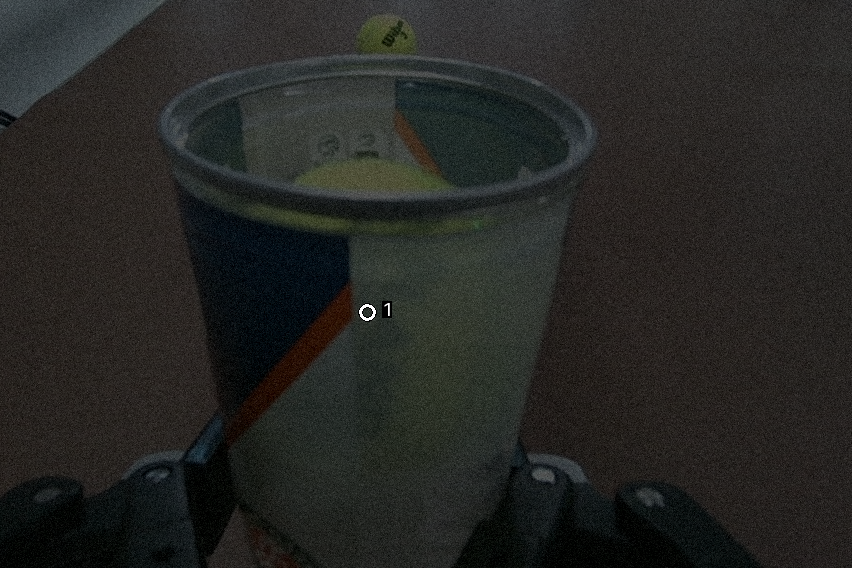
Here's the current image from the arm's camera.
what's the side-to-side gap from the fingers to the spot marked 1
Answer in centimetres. 0.6 right
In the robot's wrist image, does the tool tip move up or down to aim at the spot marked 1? up
